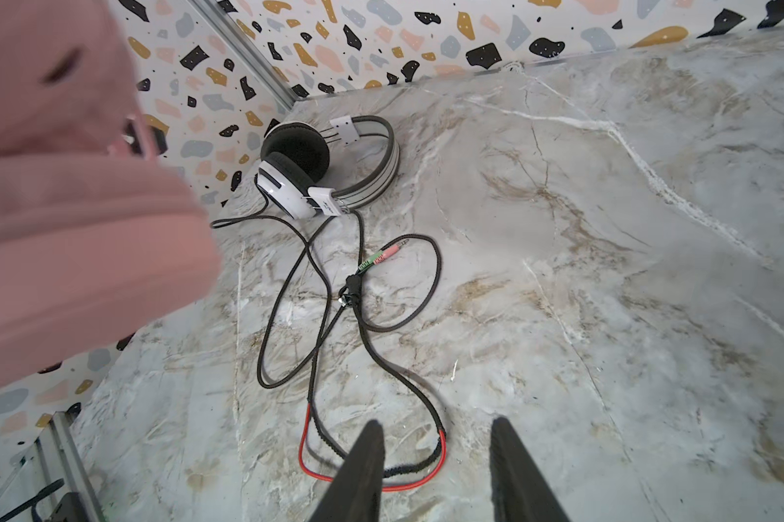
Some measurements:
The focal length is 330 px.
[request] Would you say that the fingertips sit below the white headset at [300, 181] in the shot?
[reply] yes
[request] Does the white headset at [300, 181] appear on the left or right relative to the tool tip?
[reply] left
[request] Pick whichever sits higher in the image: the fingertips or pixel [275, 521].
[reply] the fingertips
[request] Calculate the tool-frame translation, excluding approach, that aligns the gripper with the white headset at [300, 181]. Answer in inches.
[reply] 7.2 in to the left, then 1.6 in down
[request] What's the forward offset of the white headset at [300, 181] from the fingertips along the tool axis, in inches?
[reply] about 15.2 in
